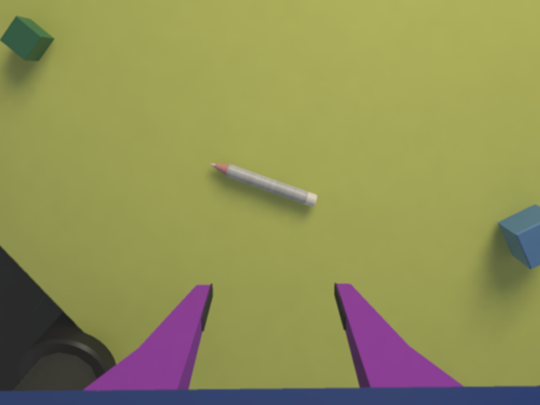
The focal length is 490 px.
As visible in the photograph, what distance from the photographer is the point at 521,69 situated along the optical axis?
407mm

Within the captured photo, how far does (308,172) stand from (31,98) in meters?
0.245

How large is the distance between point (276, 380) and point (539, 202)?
30.0 centimetres

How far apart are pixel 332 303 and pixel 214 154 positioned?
178 mm

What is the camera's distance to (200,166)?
43.2cm

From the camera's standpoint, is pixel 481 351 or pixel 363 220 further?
pixel 481 351

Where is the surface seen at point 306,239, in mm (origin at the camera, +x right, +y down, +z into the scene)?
(34, 34, 448)

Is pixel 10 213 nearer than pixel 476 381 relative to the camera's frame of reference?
Yes

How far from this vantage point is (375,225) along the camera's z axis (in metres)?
0.443

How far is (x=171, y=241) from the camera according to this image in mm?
450

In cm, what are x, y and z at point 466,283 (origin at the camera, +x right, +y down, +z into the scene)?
(18.5, 7.6, 45.6)

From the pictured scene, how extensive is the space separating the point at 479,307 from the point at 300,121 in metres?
0.247

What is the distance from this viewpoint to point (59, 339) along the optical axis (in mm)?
458

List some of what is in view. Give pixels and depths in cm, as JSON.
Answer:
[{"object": "cube", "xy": [27, 39], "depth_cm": 38.5}, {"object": "block", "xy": [534, 236], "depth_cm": 40.6}, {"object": "marker", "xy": [267, 184], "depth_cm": 42.3}]

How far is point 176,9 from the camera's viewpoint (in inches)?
15.73

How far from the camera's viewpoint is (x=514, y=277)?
45.4 cm

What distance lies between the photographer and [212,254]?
45.3 cm
